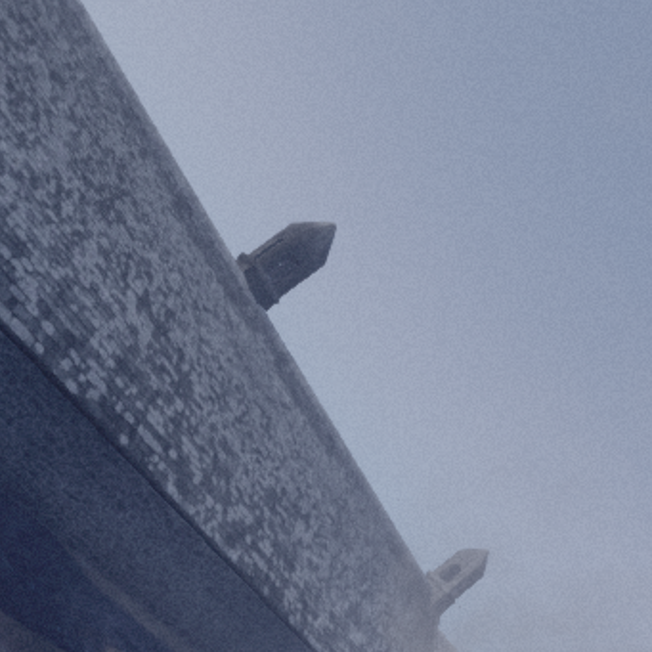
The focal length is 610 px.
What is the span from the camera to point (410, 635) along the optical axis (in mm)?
30099

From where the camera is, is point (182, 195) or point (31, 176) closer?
point (31, 176)

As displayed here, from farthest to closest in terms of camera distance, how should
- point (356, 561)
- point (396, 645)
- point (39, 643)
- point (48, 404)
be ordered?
point (396, 645)
point (356, 561)
point (48, 404)
point (39, 643)

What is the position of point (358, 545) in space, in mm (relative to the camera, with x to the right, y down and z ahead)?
(1449, 10079, 26791)

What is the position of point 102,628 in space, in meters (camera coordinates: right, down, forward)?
(-5.40, 7.27, 13.52)

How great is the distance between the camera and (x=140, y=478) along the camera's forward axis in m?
15.8

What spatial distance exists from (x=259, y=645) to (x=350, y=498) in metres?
8.67

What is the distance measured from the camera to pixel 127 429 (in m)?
15.4

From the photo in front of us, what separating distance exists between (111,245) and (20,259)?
10.4 feet

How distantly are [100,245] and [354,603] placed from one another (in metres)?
18.1

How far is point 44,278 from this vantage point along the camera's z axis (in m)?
14.2

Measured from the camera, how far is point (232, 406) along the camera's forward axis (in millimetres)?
20306

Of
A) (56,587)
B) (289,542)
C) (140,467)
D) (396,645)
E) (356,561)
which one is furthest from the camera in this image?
(396,645)

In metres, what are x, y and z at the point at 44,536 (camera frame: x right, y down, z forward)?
(-7.12, 5.32, 14.45)

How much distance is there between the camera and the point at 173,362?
58.5ft

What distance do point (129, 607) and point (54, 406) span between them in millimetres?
6440

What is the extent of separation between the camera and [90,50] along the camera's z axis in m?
17.9

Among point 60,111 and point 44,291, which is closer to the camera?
point 44,291

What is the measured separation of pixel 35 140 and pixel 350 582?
66.1 ft

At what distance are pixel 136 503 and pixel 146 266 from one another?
6.76m

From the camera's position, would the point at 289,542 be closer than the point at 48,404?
No

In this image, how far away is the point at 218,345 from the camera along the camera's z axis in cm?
2046

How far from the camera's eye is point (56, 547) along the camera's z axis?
14578mm
